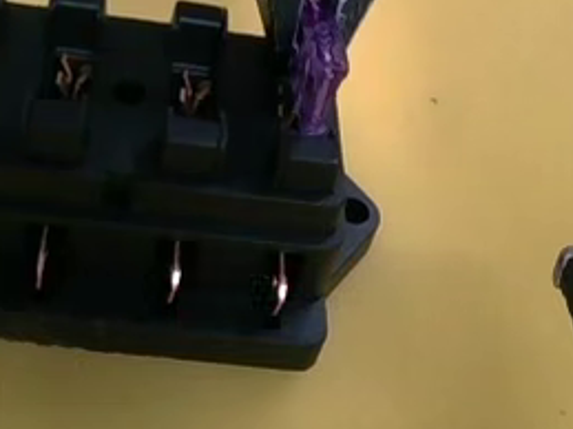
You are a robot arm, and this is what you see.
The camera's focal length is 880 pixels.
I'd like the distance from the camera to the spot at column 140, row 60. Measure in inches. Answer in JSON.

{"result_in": 4.8}

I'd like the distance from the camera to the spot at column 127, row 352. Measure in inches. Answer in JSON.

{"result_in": 5.1}

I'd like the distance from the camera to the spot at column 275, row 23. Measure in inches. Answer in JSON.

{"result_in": 4.6}

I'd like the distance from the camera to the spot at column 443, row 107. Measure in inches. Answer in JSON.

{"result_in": 6.6}

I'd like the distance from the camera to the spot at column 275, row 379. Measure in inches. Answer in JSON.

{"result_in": 5.2}

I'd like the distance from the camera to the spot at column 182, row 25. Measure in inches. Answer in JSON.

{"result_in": 4.7}

